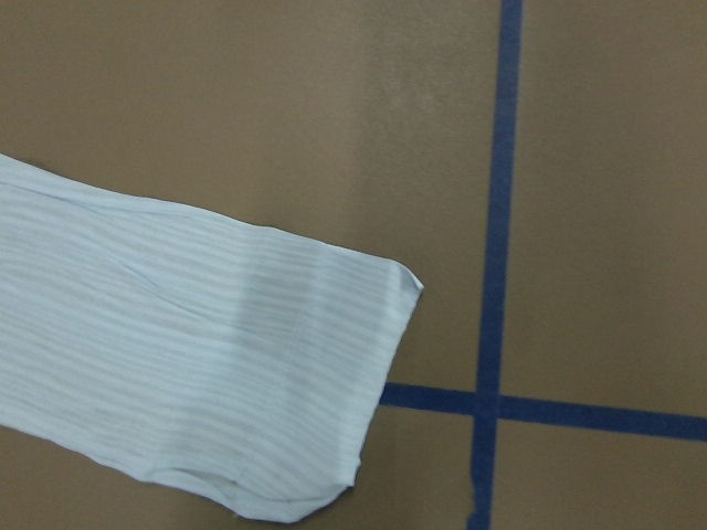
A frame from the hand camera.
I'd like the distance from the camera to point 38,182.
Depth: 24.5 centimeters.
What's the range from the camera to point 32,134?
25.2 centimeters or so.
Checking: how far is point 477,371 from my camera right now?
Roughly 22.1 centimeters from the viewpoint.
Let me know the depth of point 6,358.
Close to 23.7 centimeters.
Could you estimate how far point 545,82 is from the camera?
Estimated at 23.4 centimeters.
